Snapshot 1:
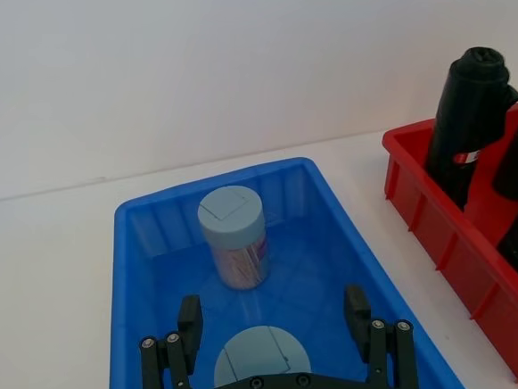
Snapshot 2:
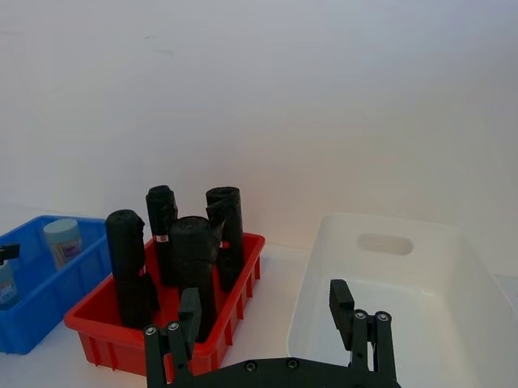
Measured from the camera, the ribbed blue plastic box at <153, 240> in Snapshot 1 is 0.312 m away.
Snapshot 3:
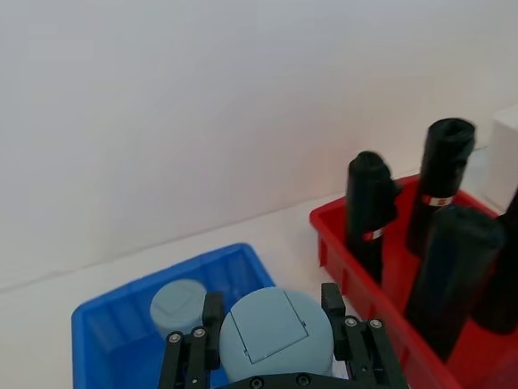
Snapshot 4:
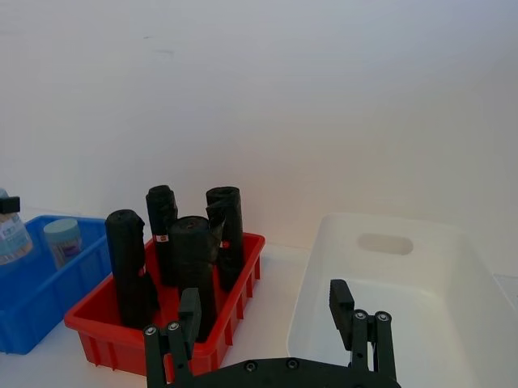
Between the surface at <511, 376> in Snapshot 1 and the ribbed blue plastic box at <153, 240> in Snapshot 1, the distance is 0.288 m.
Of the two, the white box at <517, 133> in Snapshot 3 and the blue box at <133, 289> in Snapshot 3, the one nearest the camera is the blue box.
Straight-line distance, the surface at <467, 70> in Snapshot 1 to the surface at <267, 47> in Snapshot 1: 0.194 m.
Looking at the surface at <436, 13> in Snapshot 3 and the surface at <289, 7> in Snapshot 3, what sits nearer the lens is the surface at <289, 7> in Snapshot 3.
